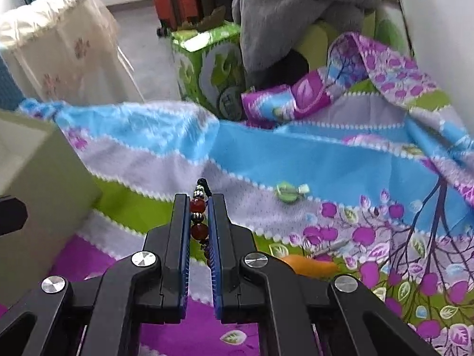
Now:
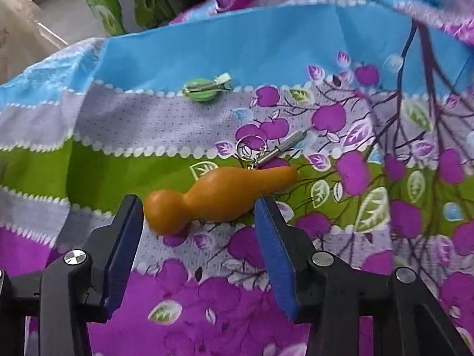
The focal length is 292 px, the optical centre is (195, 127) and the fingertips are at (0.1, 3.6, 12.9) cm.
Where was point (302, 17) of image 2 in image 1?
[367, 157]
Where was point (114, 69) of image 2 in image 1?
[221, 151]
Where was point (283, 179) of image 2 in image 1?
[327, 269]
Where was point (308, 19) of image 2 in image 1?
[371, 160]
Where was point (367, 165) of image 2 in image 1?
[379, 272]
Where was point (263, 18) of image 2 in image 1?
[342, 151]
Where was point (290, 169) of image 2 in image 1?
[333, 264]
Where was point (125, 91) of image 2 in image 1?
[229, 173]
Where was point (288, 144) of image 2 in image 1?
[335, 246]
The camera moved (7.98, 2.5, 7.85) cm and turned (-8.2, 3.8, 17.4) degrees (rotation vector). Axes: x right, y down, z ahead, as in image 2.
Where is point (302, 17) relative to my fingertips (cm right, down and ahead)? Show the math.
In image 1: (367, 157)
Lens distortion: too large to triangulate
Depth by eye ≈ 20.6 cm
Right of the camera ≈ 8.4 cm
Down from the camera ≈ -8.6 cm
Offset = (right, down, depth) − fingertips = (8.4, -8.6, 20.6) − (0.1, 3.6, 12.9) = (8.3, -12.2, 7.7) cm
Between the fingers? no
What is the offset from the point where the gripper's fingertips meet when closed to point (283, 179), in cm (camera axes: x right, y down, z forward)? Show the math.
In image 1: (327, 269)
Lens distortion: too large to triangulate
Depth by eye ≈ 15.4 cm
Right of the camera ≈ 4.9 cm
Down from the camera ≈ 2.9 cm
Offset = (right, down, depth) − fingertips = (4.9, 2.9, 15.4) − (0.1, 3.6, 12.9) = (4.8, -0.7, 2.5) cm
Between the fingers? no
